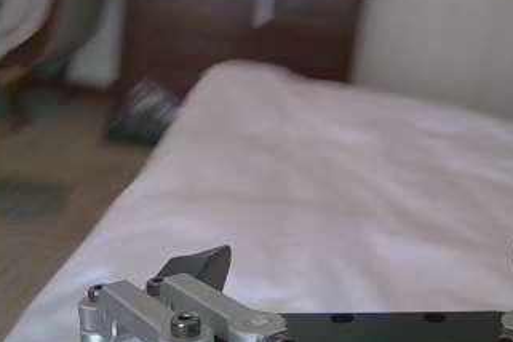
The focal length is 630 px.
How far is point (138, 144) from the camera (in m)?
2.893
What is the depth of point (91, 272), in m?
0.586
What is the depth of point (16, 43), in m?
2.722
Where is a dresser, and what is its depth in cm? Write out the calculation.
Location: (190, 2)
Edges: (125, 28), (355, 34)
Size in the image = √((355 - 125)² + (34 - 28)²) = 230 px
Real size ≈ 111.5 cm
Depth = focal length · real size / size in the image = 630 · 111.5 / 230 = 305.4 cm
